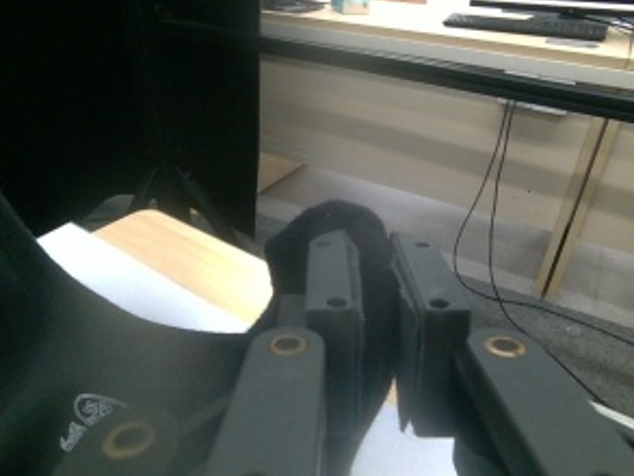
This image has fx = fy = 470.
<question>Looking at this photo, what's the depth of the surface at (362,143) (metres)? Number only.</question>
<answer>1.519</answer>
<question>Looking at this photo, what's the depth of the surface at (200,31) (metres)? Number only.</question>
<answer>1.053</answer>
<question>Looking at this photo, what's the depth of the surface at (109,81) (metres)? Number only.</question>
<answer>0.956</answer>
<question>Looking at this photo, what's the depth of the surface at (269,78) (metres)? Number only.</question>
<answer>1.589</answer>
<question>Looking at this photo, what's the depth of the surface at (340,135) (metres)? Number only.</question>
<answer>1.543</answer>
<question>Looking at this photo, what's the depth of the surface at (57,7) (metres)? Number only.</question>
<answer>0.830</answer>
